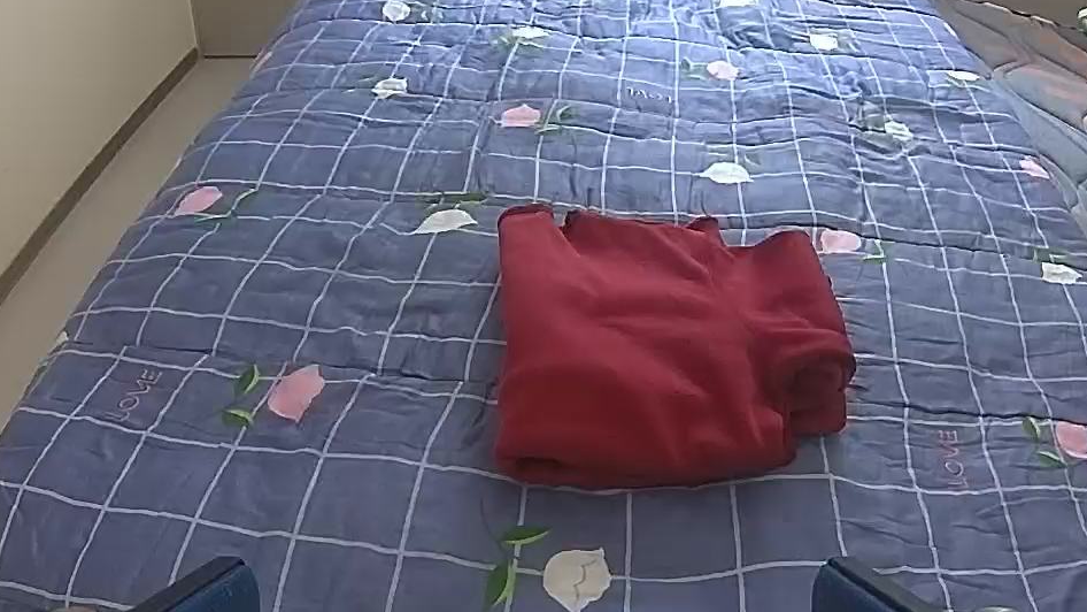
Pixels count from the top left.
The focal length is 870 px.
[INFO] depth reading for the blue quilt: 61.0 cm
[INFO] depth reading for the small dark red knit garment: 58.0 cm
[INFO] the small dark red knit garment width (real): 23.4 cm
